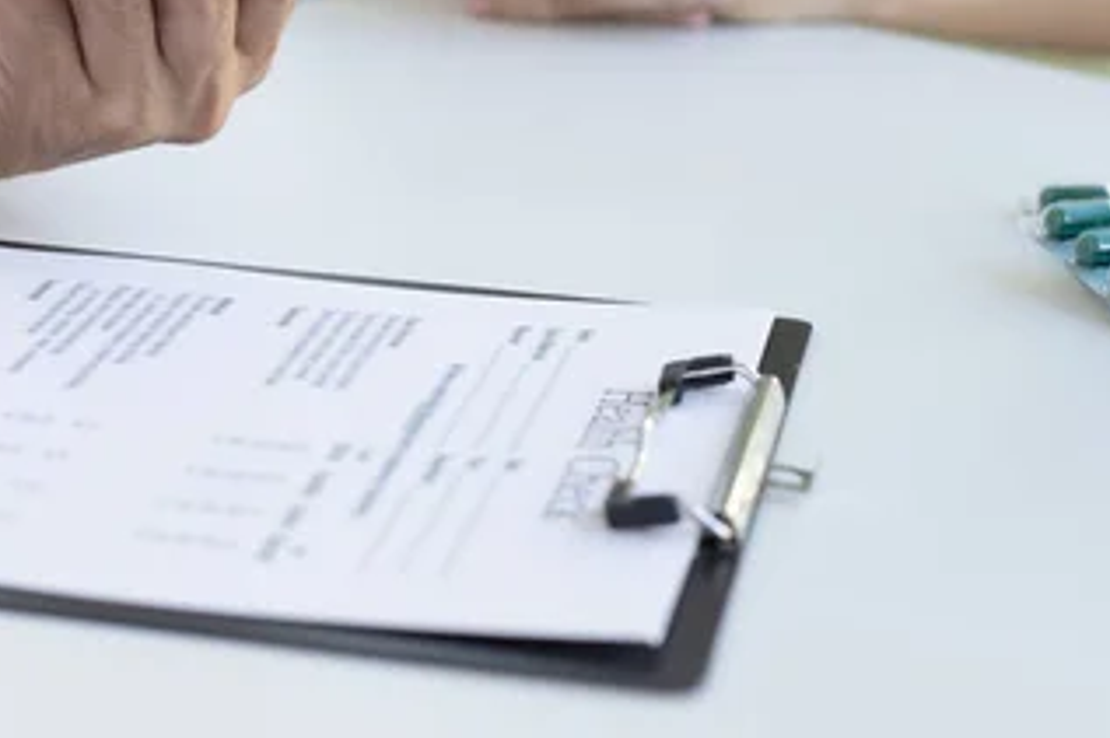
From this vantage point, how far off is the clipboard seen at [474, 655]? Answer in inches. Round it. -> Approximately 29 in.
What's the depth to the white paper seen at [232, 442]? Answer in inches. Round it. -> Approximately 33 in.
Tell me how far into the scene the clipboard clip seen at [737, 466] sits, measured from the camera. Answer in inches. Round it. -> Approximately 32 in.
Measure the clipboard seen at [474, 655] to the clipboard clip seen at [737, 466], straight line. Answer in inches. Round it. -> Approximately 4 in.
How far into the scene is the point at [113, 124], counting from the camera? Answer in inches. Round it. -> Approximately 40 in.
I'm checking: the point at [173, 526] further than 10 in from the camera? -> Yep.
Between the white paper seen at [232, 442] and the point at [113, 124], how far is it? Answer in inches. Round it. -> Approximately 8 in.
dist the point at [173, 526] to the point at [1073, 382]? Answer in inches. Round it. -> Approximately 10 in.
